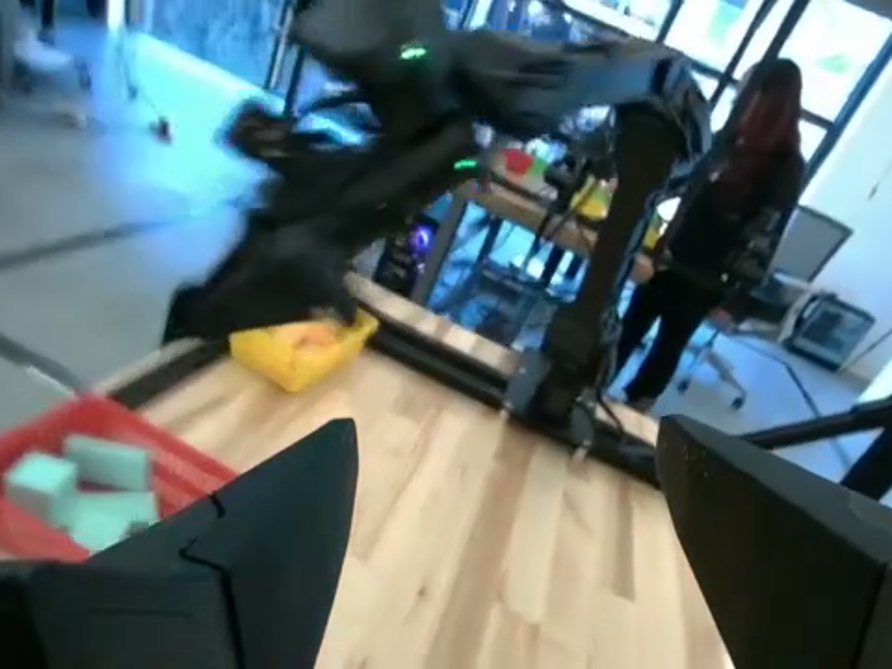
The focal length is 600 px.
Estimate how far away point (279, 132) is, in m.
0.324
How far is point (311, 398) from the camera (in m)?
0.655
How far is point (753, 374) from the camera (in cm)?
440.9
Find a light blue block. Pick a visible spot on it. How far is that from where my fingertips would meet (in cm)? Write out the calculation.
Where the fingertips would meet: at (507, 446), depth: about 11.0 cm
Light blue block: at (114, 463), depth: about 44.1 cm
Ahead = object depth - fingertip depth = 44.1 - 11.0 = 33.1 cm
Right of the fingertips: about -25.9 cm
Down from the fingertips: about 7.2 cm
Distance = sqrt(ahead^2 + right^2 + down^2) = sqrt(33.1^2 + (-25.9)^2 + 7.2^2) = 42.6 cm
